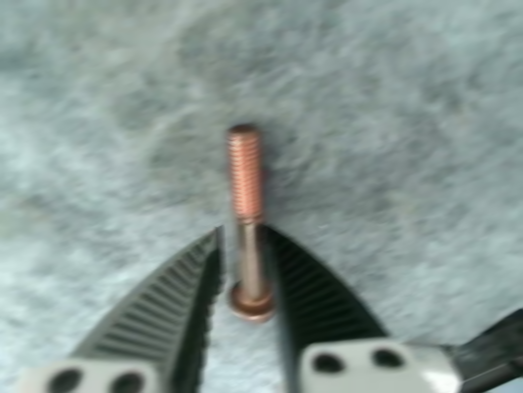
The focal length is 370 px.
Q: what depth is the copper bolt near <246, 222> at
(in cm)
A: 12.6 centimeters
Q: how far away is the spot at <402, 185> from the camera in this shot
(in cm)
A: 12.9 centimeters
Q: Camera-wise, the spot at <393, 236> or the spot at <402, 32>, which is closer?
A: The spot at <402, 32>
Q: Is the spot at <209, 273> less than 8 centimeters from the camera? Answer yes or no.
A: No
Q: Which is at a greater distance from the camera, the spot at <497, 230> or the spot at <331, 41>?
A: The spot at <497, 230>
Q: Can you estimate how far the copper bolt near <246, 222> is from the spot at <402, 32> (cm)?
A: 7.3 centimeters
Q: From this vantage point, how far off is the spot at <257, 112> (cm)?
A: 11.2 centimeters
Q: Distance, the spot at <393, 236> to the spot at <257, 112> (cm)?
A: 7.3 centimeters
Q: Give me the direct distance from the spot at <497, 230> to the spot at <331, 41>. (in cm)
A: 9.8 centimeters
